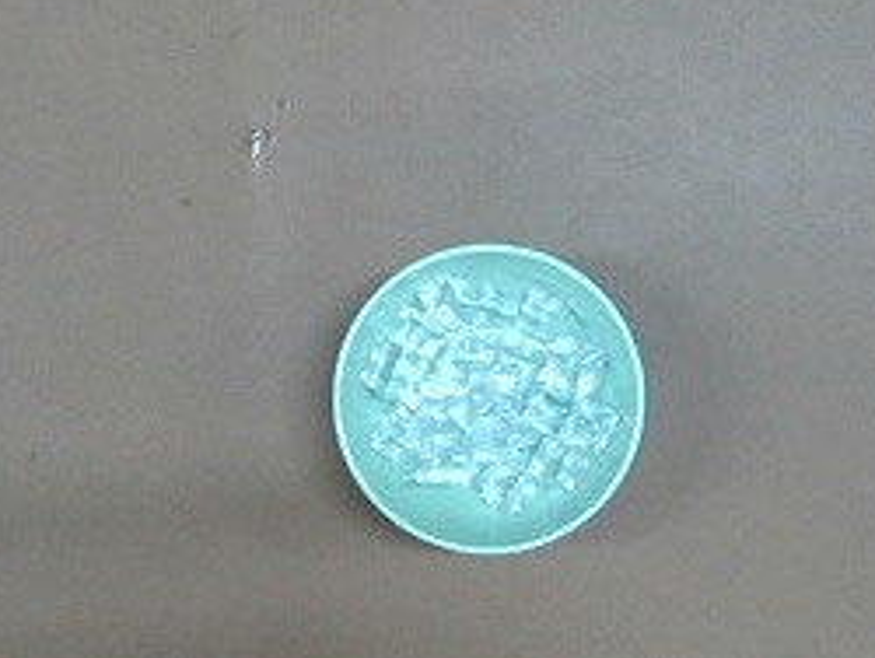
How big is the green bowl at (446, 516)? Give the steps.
Actual size ≈ 13.7 cm
Opposite edges: (488, 246), (488, 554)
Size in the image = 554 - 246 = 308 px
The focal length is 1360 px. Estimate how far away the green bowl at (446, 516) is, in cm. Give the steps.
Distance = focal length · actual size / size in the image = 1360 · 13.7 / 308 = 60.5 cm
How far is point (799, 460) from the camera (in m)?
0.636
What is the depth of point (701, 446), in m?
0.637
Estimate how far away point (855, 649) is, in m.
0.642
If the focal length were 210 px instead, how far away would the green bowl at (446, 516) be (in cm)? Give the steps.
Distance = focal length · actual size / size in the image = 210 · 13.7 / 308 = 9.3 cm
